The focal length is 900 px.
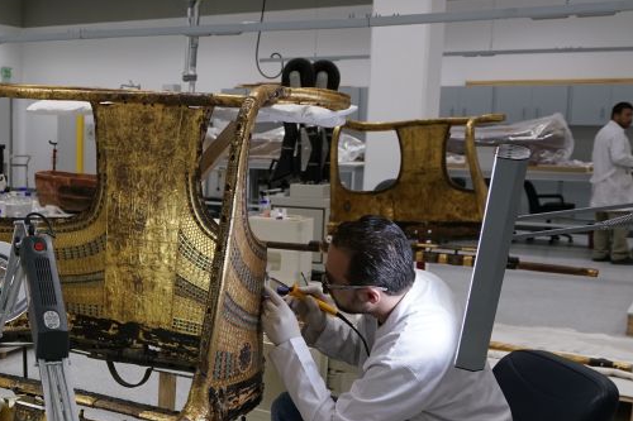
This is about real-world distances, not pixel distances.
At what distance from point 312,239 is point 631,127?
8.25 metres

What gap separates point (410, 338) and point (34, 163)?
45.6 ft

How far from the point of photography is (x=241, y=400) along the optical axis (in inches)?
80.5

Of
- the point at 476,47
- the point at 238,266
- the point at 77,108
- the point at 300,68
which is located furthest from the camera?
the point at 476,47

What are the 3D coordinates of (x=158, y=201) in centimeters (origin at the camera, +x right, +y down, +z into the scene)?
(-38, -2, 217)

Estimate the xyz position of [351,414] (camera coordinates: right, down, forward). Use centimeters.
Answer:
(8, 48, 212)

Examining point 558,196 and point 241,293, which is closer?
point 241,293

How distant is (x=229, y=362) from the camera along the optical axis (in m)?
1.97

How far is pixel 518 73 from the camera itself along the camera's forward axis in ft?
40.9

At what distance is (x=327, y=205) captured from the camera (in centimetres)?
526

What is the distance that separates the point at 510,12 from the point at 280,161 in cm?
146

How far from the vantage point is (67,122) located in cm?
1237

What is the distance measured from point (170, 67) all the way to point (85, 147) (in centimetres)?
295

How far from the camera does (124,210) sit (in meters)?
2.20

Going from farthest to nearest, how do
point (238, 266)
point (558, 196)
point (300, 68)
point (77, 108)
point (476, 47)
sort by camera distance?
point (476, 47) → point (558, 196) → point (77, 108) → point (300, 68) → point (238, 266)

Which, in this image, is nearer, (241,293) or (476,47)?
(241,293)

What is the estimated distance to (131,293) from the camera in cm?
218

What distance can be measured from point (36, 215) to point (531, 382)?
1.42 meters

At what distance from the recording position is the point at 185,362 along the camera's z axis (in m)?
2.15

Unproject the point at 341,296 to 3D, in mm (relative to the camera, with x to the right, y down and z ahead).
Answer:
(61, 221, 2310)

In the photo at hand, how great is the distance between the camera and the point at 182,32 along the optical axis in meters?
4.85

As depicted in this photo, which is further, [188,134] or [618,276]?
[618,276]

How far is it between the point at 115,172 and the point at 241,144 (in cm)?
41
